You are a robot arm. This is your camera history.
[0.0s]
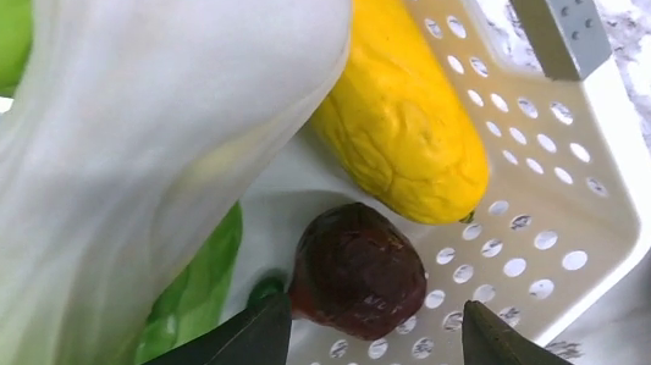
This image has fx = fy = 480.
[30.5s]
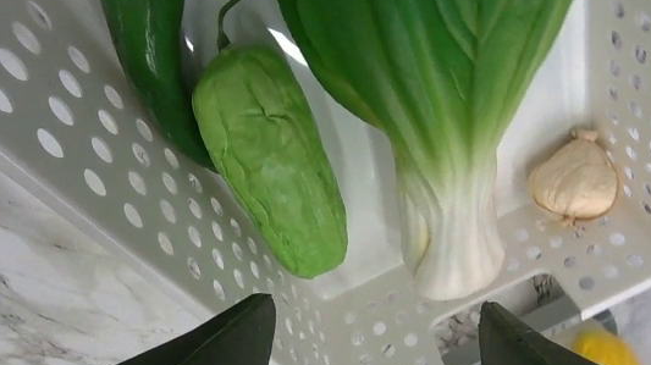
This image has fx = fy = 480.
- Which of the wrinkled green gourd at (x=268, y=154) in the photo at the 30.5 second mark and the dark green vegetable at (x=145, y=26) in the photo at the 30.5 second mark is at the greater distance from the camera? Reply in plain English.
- Looks like the wrinkled green gourd.
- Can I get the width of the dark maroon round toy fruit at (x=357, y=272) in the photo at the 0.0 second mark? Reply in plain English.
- Something like 52 mm.
